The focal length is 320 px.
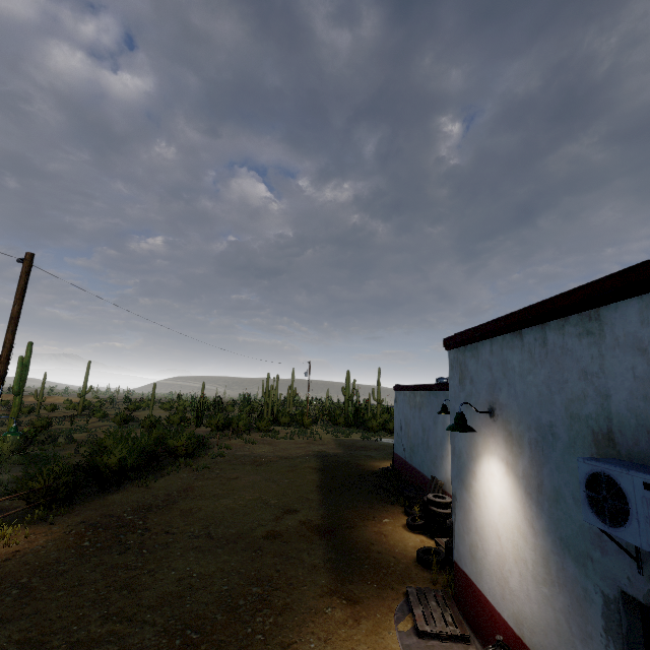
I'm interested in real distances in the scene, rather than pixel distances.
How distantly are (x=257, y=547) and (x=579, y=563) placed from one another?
6.87m

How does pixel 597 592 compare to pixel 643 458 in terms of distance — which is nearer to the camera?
pixel 643 458

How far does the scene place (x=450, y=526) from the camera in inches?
312

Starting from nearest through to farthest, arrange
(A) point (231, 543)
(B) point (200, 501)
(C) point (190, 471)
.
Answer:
1. (A) point (231, 543)
2. (B) point (200, 501)
3. (C) point (190, 471)

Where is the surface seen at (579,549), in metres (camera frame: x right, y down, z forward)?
(2.67, 2.36, 3.42)

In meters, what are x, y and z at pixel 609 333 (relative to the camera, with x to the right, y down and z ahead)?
(2.81, 0.09, 3.20)

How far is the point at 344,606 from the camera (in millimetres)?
5910

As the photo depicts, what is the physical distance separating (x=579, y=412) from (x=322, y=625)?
17.3 ft

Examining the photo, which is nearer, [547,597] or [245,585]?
[547,597]

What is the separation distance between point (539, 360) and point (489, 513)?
8.87 feet

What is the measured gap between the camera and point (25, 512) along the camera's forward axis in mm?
10141

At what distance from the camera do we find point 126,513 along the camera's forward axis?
10.1m

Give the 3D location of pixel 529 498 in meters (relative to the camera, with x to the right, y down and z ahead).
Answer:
(2.66, 2.25, 4.22)

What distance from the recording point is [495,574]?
488 cm

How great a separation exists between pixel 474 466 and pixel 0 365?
11.9m

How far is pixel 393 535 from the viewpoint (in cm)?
885

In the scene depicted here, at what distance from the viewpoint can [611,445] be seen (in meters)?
3.12

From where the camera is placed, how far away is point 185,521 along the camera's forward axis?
9.35 m

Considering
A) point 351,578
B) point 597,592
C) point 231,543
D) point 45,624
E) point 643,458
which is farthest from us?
point 231,543

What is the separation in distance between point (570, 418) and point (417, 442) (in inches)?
417

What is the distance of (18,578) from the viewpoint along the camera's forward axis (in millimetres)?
6457

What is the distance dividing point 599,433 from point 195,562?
789 cm

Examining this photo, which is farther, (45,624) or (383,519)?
(383,519)
